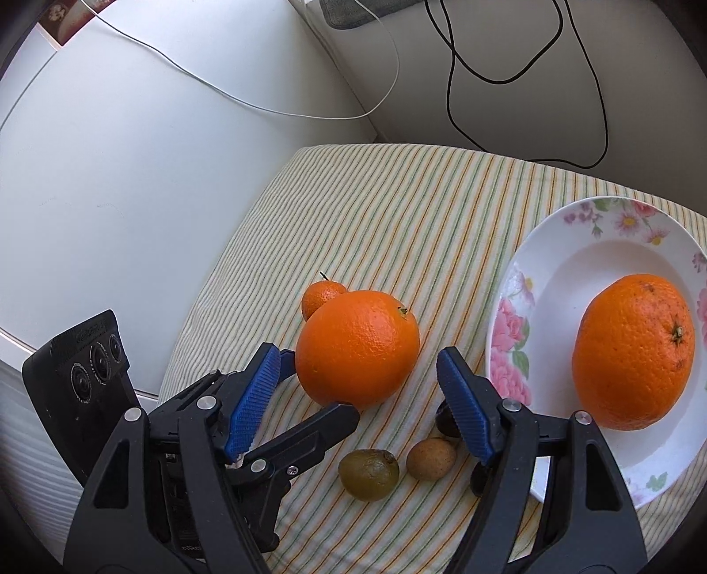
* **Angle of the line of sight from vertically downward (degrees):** 38
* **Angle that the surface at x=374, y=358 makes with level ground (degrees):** 42
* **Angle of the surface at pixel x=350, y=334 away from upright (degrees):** 78
